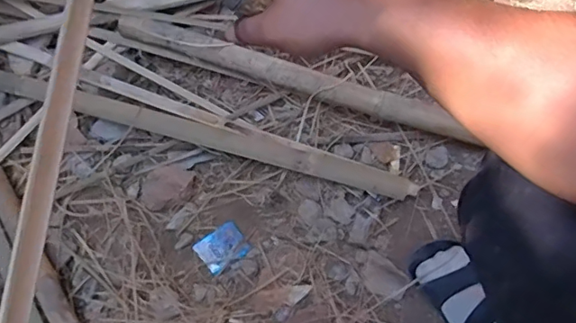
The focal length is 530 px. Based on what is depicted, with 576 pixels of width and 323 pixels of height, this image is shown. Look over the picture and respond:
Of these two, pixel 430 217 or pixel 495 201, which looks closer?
pixel 495 201

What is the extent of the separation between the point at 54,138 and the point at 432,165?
0.607 meters

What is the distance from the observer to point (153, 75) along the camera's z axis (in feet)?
2.866

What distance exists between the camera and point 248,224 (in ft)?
2.705

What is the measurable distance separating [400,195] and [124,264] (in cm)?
42.3

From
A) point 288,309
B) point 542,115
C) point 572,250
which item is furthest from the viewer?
point 288,309

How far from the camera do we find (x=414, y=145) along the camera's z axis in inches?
32.70

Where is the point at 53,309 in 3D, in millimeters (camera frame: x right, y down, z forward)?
(-320, 203, 728)

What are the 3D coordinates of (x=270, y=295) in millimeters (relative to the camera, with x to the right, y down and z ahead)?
(-24, 192, 758)

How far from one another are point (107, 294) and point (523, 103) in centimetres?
65.3

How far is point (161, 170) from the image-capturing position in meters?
0.819

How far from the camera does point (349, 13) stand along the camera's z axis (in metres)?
0.367

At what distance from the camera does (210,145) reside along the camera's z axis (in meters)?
0.815

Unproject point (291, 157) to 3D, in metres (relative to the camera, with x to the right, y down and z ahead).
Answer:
(0.006, -0.007, 0.811)

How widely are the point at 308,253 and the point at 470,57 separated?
496 mm

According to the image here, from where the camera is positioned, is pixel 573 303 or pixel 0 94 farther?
pixel 0 94

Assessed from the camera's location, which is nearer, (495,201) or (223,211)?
(495,201)

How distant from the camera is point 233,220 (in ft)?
2.730

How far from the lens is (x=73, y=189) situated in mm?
841

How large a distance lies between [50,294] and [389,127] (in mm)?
556

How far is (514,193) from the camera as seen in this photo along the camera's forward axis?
1.228 feet

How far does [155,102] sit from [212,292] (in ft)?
1.035

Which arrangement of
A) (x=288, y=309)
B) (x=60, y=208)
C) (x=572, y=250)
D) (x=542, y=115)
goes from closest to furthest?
(x=542, y=115)
(x=572, y=250)
(x=288, y=309)
(x=60, y=208)
